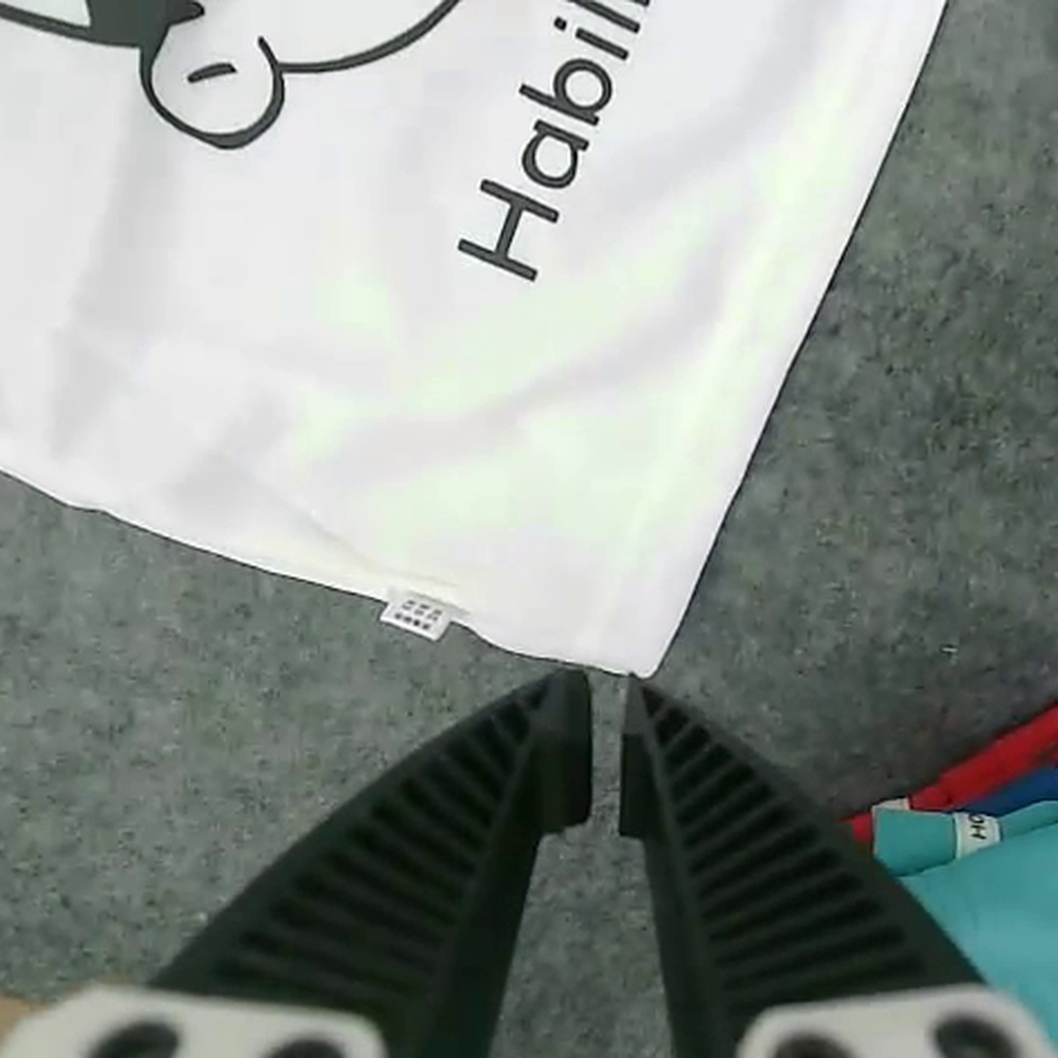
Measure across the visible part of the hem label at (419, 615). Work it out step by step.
Real size ≈ 1.6 cm
Edges: (387, 604), (448, 626)
Size in the image = sqrt((448 - 387)^2 + (626 - 604)^2) = 65 px
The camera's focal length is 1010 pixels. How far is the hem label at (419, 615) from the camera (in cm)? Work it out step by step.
Distance = focal length * real size / size in the image = 1010 * 1.6 / 65 = 24.9 cm
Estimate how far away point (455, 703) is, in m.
0.253
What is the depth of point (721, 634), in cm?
25.6
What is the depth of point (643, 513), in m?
0.246
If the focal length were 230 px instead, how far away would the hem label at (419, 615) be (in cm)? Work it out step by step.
Distance = focal length * real size / size in the image = 230 * 1.6 / 65 = 5.7 cm
